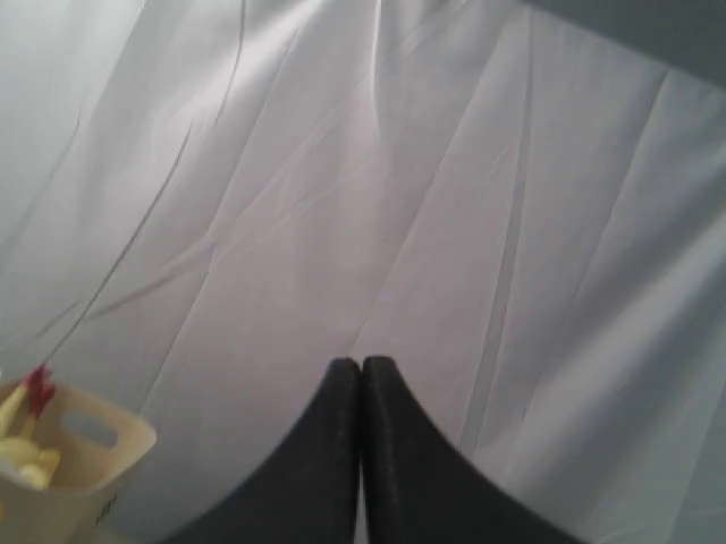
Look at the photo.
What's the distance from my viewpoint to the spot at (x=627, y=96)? about 89.8 cm
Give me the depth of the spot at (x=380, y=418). about 8.9 cm
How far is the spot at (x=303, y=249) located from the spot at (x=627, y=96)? about 57.0 cm
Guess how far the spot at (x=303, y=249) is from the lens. about 85.4 cm
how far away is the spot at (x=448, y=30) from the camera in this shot about 90.7 cm
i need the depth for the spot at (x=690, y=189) about 87.9 cm
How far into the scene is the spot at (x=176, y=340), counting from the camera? about 84.6 cm
